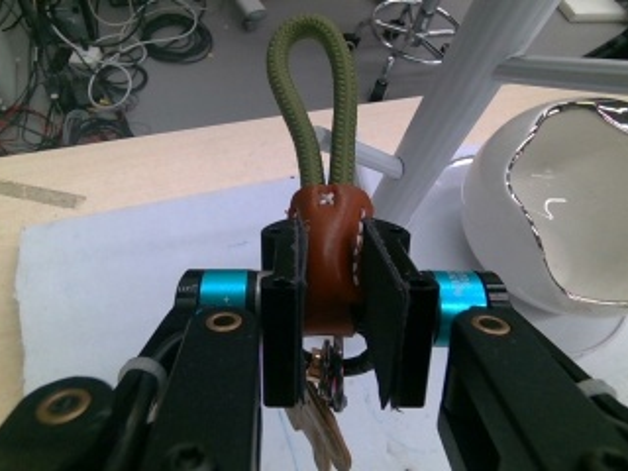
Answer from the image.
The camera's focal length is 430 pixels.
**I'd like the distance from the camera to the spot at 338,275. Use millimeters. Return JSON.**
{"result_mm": 100}

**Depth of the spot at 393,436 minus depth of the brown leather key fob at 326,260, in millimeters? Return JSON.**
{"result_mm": 150}

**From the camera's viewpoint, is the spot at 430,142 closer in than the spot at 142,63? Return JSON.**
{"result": true}

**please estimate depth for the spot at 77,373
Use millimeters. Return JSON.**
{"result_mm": 233}

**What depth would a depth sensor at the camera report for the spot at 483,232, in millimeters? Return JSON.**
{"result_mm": 263}

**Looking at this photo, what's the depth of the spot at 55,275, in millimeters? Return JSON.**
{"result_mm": 257}

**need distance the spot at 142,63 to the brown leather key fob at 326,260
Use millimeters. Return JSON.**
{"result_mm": 1372}

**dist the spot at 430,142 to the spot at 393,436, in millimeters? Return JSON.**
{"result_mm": 179}

